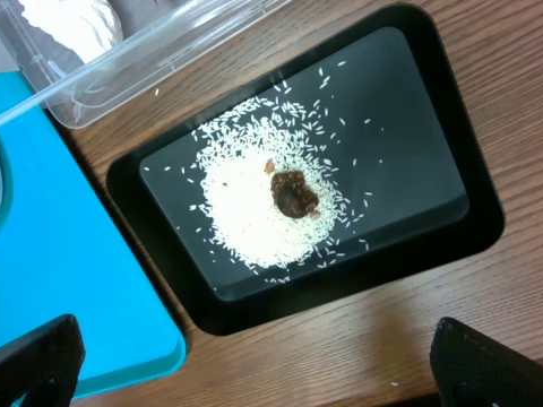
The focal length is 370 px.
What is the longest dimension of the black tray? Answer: Looks like 28.6 cm.
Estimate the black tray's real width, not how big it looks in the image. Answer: 19.8 cm or so.
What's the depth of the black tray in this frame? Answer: That's 30.8 cm.
